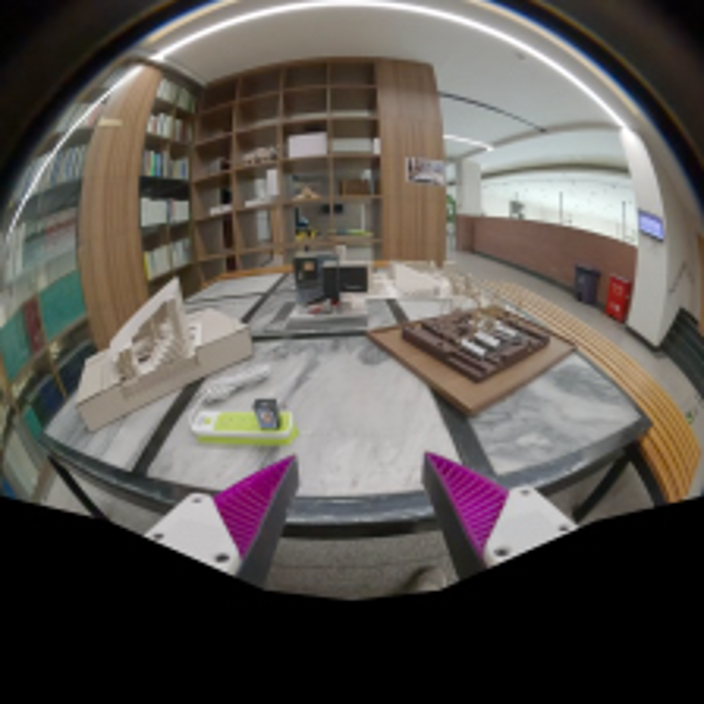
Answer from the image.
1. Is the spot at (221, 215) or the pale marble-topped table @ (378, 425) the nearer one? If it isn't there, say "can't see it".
the pale marble-topped table @ (378, 425)
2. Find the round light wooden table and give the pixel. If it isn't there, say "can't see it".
can't see it
